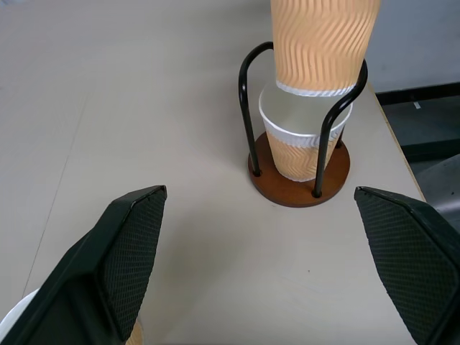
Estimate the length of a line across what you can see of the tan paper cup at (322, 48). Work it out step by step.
Actual size ≈ 5.6 cm
Edge pixels: (274, 48), (366, 48)
Size in pixels = 366 − 274 = 92 px
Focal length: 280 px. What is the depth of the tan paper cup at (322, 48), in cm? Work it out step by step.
Distance = focal length × actual size / size in pixels = 280 × 5.6 / 92 = 17.0 cm
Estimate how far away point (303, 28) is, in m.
0.157
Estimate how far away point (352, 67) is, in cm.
17.5
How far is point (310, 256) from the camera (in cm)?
25.8
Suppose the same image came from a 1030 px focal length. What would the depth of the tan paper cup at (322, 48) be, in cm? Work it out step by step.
Distance = focal length × actual size / size in pixels = 1030 × 5.6 / 92 = 62.7 cm
